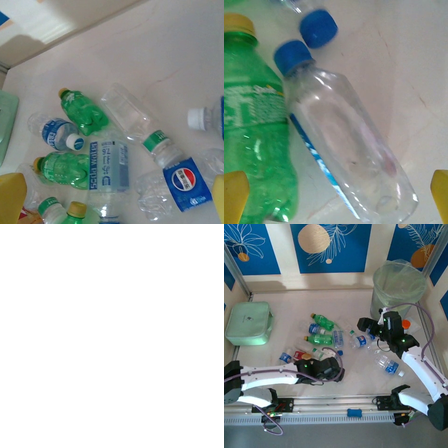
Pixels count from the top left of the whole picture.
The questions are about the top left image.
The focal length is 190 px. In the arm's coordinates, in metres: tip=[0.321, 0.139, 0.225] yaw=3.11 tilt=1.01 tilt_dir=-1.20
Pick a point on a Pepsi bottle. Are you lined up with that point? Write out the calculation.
Pepsi bottle: pixel (180, 185)
Spot straight below the gripper: (192, 194)
Gap right in the image ≈ -0.011 m
Gap up in the image ≈ 0.009 m
Image right, in the arm's axes = (cos(yaw), sin(yaw)) = (cos(3.11), sin(3.11)) = (-1.000, 0.032)
Image up, in the arm's axes = (-sin(yaw), cos(yaw)) = (-0.032, -1.000)
Move = gap right × image right + gap up × image up = -0.011 × (-1.000, 0.032) + 0.009 × (-0.032, -1.000) = (0.011, -0.009) m
Goal = tip + move = (0.321, 0.139) + (0.011, -0.009) = (0.332, 0.130) m
Length of the move = √(0.011² + (-0.009)²) = 0.014 m
Lined up (within 0.02 m)? 0.014 < 0.02, so yes
